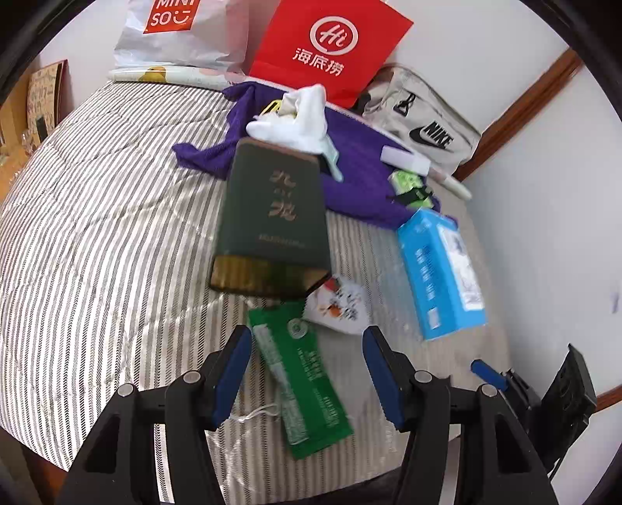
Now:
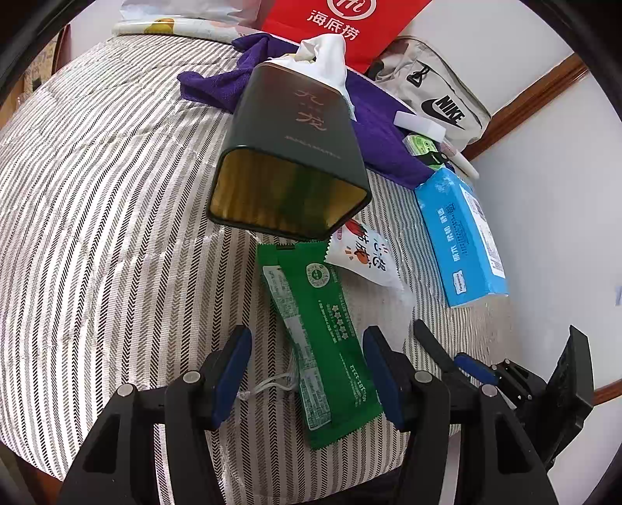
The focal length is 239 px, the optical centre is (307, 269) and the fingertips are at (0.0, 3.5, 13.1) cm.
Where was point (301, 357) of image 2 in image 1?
[283, 392]
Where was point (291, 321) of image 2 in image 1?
[276, 366]
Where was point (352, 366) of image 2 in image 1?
[325, 397]
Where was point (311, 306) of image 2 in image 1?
[292, 354]
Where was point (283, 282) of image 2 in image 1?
[269, 337]
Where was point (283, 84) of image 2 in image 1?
[260, 166]
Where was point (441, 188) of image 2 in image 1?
[419, 230]
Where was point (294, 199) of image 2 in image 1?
[277, 270]
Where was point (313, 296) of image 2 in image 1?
[294, 345]
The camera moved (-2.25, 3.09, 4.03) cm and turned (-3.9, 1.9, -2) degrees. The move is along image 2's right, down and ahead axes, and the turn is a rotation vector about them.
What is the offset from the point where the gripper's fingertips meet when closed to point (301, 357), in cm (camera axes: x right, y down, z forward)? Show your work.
Same point in image 1: (283, 392)
Lens distortion: too large to triangulate
Depth by eye ≈ 12.1 cm
Right of the camera ≈ -0.3 cm
Down from the camera ≈ 4.7 cm
Offset = (right, down, depth) − fingertips = (-0.3, 4.7, 12.1) − (0.0, 3.5, 13.1) = (-0.3, 1.2, -1.0) cm
Would the fingertips close on that exact spot? yes
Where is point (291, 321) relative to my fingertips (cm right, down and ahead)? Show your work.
Same point in image 1: (276, 366)
Lens distortion: too large to triangulate
Depth by eye ≈ 12.7 cm
Right of the camera = (x − centre x) × depth / focal length = (291 − 307) × 12.7 / 239 = -0.9 cm
Down from the camera = (y − centre y) × depth / focal length = (321 − 269) × 12.7 / 239 = 2.8 cm
Offset = (right, down, depth) − fingertips = (-0.9, 2.8, 12.7) − (0.0, 3.5, 13.1) = (-0.9, -0.7, -0.4) cm
Would the fingertips close on that exact spot? yes
